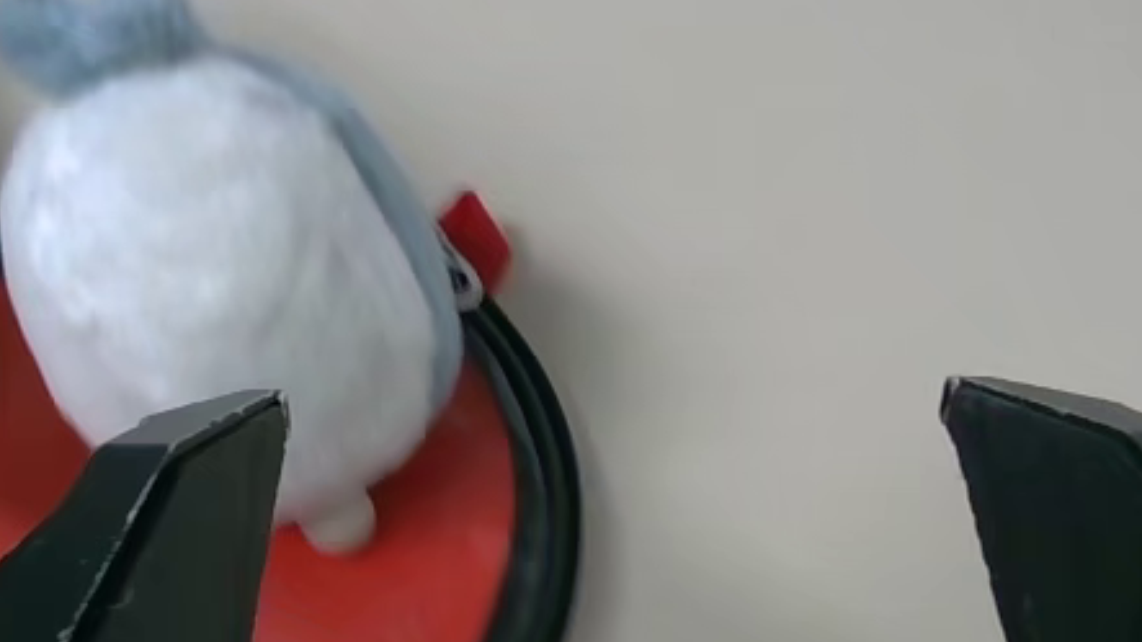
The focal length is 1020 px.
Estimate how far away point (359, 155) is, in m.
0.172
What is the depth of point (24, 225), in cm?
15.9
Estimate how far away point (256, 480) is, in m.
0.093
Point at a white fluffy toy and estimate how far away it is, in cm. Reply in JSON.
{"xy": [212, 235], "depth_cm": 15.4}
